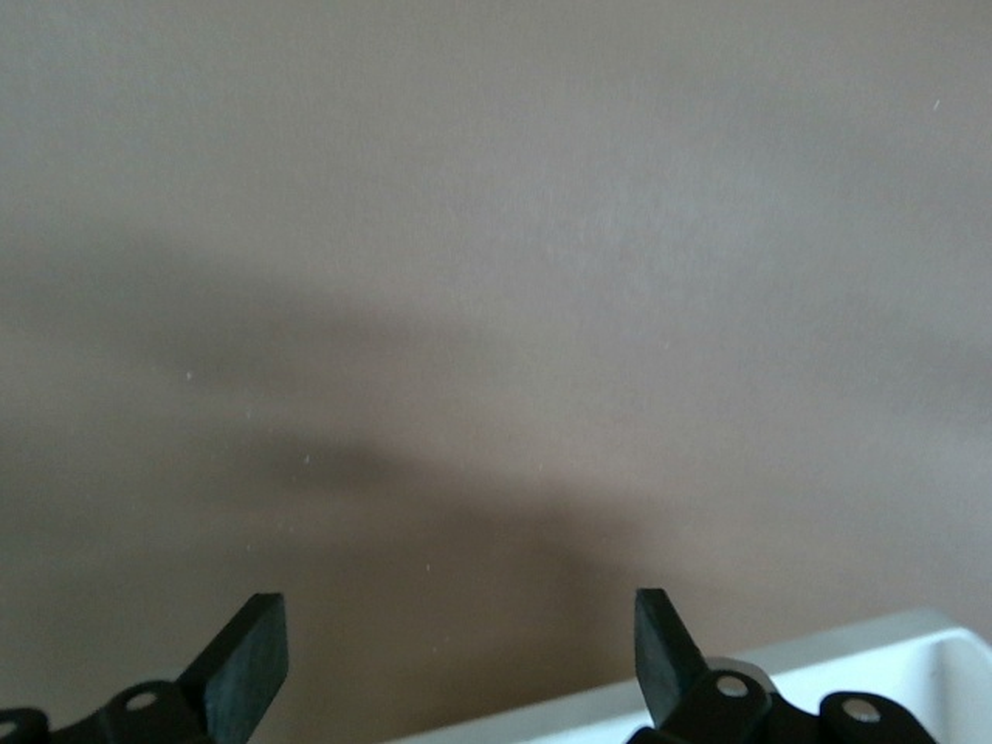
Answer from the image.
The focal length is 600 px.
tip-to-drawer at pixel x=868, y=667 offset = 16.1 cm right; 6.3 cm down; 7.5 cm forward
